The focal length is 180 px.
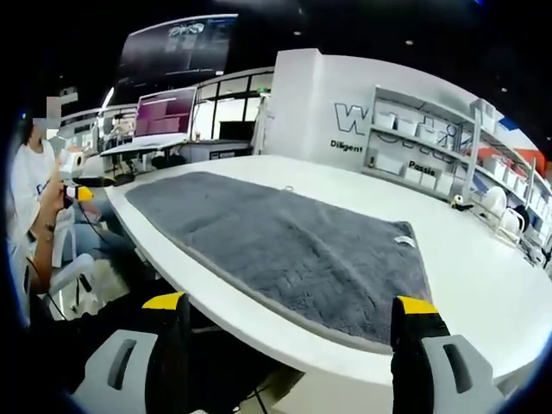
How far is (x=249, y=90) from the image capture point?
3.427 meters

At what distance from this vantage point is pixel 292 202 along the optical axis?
429 mm

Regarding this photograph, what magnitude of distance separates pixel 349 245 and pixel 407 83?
313.7 centimetres

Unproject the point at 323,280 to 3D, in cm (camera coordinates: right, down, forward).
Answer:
(4.5, 7.8, 20.5)

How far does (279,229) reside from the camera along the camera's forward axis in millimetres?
305

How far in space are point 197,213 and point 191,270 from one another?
0.153 meters

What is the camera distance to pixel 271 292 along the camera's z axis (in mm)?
183

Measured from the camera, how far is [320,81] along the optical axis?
7.666 feet

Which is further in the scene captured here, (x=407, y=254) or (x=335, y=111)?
(x=335, y=111)

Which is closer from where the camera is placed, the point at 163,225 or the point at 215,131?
the point at 163,225

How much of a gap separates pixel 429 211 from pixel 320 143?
2.460 metres

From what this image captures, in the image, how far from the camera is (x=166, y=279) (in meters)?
0.183

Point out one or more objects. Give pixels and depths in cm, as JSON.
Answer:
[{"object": "small label", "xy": [404, 241], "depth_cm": 31.3}, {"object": "grey towel", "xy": [285, 250], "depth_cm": 25.4}]

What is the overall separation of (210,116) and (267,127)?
2.552 meters

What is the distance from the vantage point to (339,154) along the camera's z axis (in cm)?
269.9

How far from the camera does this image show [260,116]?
2573 mm

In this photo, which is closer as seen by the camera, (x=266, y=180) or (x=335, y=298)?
(x=335, y=298)

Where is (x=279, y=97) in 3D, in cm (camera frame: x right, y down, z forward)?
(-11.7, -196.1, 255.3)
